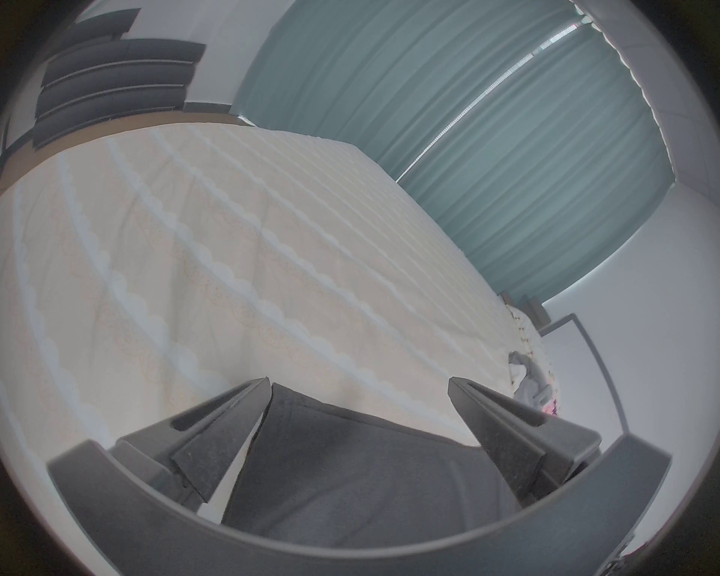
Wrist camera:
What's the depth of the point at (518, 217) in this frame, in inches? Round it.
45 inches
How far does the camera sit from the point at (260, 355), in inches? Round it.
5 inches
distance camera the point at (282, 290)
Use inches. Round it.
7 inches
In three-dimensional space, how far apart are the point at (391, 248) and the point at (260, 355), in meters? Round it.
0.33 meters
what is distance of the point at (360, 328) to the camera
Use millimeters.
220 millimeters
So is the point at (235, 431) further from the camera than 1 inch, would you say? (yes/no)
yes
